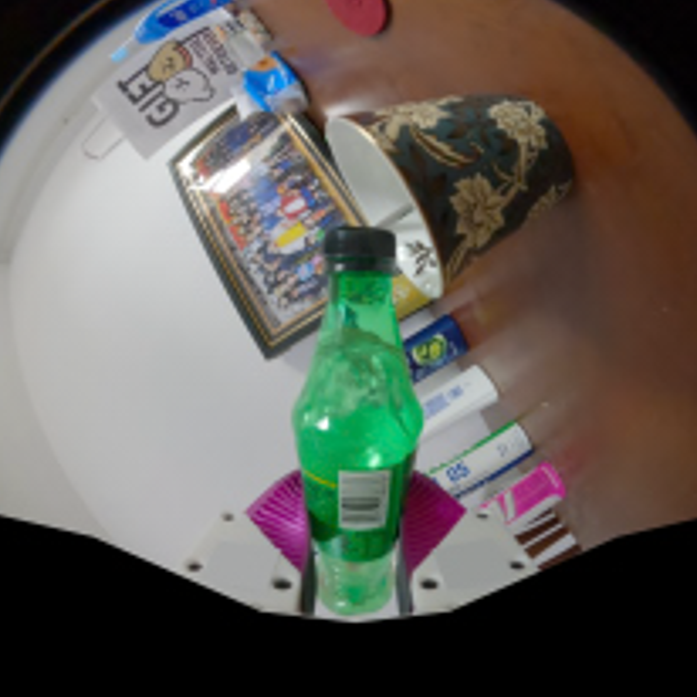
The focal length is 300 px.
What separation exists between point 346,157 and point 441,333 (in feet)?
1.229

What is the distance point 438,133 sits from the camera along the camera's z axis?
0.077 m

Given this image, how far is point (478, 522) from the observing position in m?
0.086

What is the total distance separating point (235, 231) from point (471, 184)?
0.616 metres

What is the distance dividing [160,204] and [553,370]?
0.937 m

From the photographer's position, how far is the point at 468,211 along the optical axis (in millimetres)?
87

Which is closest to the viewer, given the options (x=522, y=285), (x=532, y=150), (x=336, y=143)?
(x=532, y=150)

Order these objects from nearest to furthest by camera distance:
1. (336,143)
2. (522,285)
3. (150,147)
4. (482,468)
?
(336,143) → (522,285) → (482,468) → (150,147)

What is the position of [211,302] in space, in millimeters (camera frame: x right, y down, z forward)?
(-335, -113, 664)

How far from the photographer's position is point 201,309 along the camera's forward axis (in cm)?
66.8

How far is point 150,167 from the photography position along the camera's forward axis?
621 mm

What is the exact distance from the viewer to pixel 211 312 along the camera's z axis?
0.667 meters

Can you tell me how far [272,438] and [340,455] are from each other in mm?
666

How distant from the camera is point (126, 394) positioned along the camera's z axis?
718 millimetres

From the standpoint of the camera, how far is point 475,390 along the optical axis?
0.442 m

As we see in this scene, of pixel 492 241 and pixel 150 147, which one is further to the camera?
pixel 150 147

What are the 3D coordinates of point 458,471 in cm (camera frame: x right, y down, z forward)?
(16.0, 18.0, 38.6)

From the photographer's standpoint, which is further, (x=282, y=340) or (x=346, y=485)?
(x=282, y=340)

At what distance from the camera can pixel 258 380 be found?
68.1cm

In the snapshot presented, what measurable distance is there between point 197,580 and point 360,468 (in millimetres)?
65

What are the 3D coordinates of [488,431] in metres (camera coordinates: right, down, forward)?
(0.353, 0.208, 0.666)

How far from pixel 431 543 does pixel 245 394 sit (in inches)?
26.43

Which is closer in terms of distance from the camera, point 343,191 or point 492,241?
point 492,241
